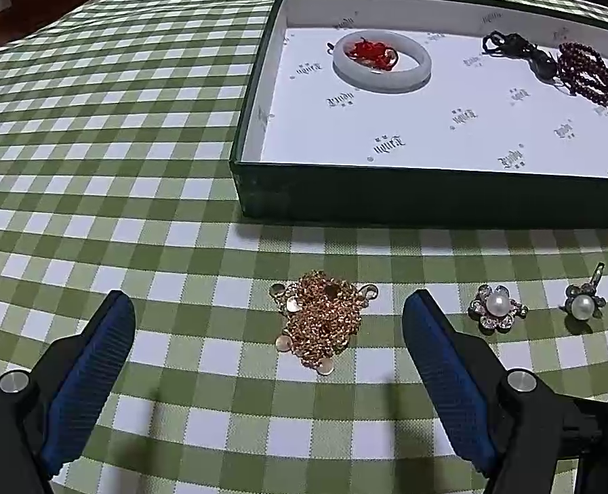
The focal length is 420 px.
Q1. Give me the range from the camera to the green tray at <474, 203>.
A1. The depth is 17.4 centimeters.

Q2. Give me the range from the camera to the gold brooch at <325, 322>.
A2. The depth is 16.2 centimeters.

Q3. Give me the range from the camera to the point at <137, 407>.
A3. The depth is 14.2 centimeters.

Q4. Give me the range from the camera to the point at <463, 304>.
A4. The depth is 16.6 centimeters.

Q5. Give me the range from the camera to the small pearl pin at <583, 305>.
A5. The depth is 14.8 centimeters.

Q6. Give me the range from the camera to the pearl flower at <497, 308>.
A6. The depth is 15.8 centimeters.

